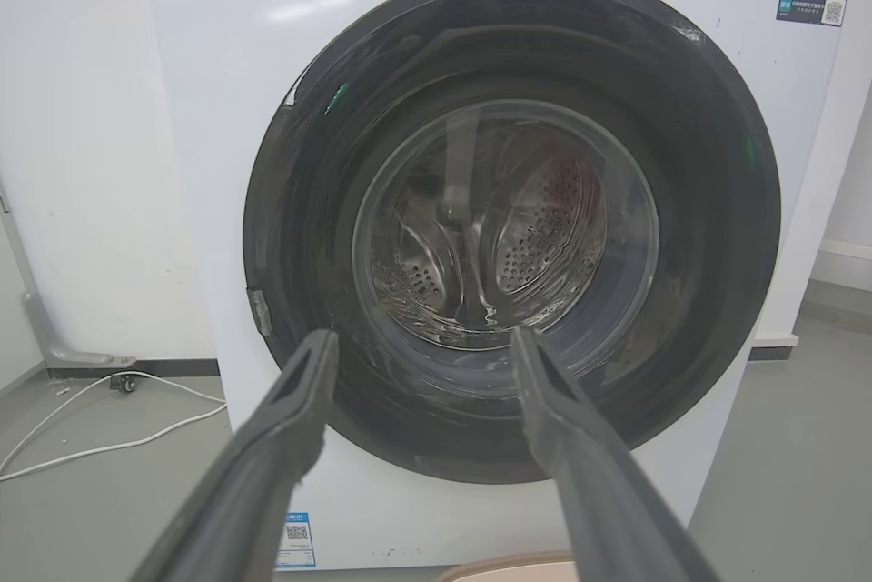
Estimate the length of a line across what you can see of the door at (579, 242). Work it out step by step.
Physical size ≈ 48.8 cm
Opposite edges: (243, 242), (777, 242)
Size in the image = 777 - 243 = 534 px
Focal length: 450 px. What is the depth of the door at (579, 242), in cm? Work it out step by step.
Distance from the camera = focal length · physical size / size in the image = 450 · 48.8 / 534 = 41.1 cm
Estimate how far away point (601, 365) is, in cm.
48.5
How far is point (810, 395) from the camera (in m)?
1.087
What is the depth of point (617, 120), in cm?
38.3
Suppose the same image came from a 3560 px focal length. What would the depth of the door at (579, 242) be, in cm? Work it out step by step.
Distance from the camera = focal length · physical size / size in the image = 3560 · 48.8 / 534 = 325.3 cm
